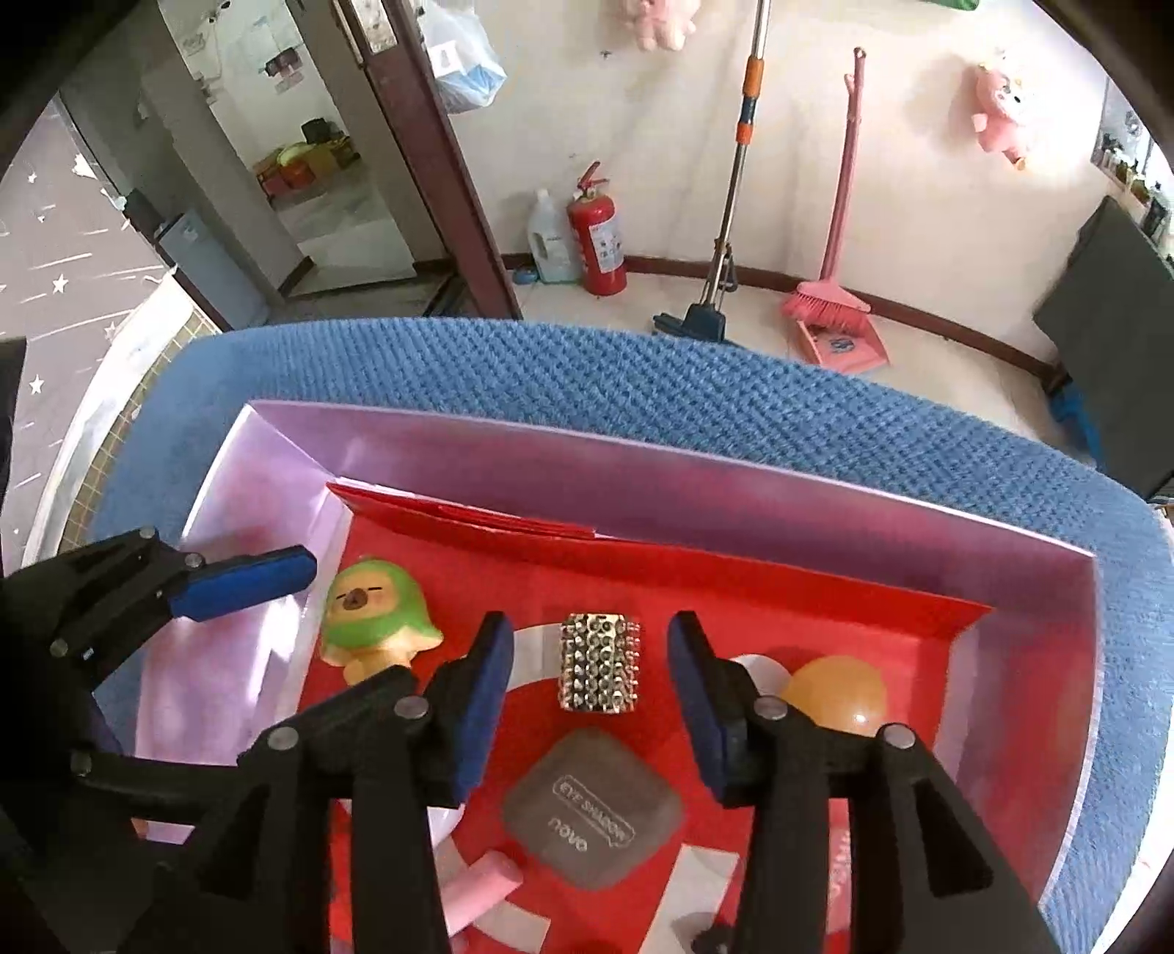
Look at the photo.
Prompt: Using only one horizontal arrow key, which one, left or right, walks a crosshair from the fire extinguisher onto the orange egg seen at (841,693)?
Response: Right.

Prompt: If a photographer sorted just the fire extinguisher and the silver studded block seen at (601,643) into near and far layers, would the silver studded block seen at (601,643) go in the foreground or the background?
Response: The foreground.

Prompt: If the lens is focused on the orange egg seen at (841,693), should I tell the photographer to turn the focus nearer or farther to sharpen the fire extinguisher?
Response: Farther.

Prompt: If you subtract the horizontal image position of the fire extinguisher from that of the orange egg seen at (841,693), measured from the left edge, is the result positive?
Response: Yes.

